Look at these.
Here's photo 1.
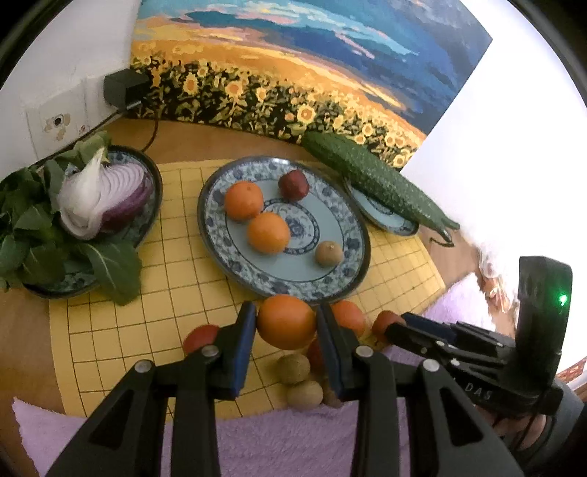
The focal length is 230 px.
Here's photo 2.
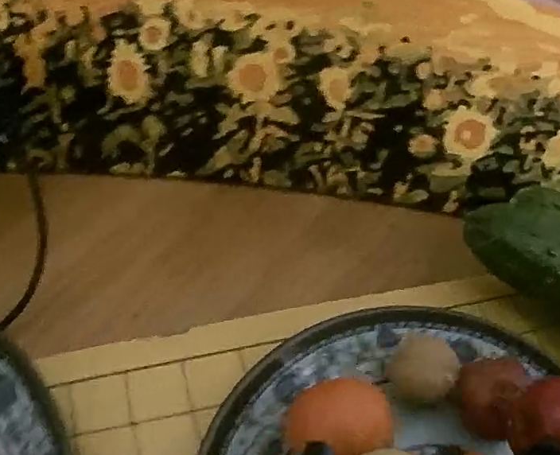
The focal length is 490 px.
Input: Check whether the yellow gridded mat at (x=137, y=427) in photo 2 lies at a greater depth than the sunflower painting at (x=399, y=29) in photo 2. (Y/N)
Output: N.
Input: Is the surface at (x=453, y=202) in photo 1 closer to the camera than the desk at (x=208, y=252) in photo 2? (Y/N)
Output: N.
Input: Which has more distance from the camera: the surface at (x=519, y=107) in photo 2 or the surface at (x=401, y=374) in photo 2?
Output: The surface at (x=519, y=107) in photo 2.
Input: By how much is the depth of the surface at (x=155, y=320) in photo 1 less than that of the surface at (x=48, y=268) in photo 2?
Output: 80 mm.
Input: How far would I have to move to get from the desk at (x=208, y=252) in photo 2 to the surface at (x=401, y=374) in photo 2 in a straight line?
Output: 111 mm.
